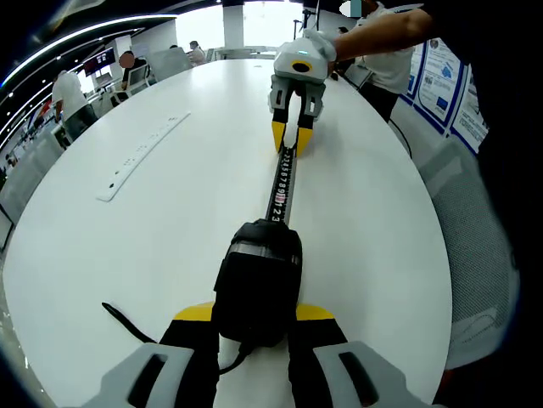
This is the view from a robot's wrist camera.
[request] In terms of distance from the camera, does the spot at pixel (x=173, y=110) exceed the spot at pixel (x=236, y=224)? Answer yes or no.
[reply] yes
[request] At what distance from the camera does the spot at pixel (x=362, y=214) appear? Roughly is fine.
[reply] 8 in
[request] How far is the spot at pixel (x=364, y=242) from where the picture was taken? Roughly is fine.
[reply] 8 in
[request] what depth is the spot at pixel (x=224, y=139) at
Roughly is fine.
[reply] 12 in
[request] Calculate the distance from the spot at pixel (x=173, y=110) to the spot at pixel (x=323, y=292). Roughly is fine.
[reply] 22 in
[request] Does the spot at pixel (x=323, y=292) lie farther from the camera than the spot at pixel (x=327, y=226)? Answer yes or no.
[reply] no
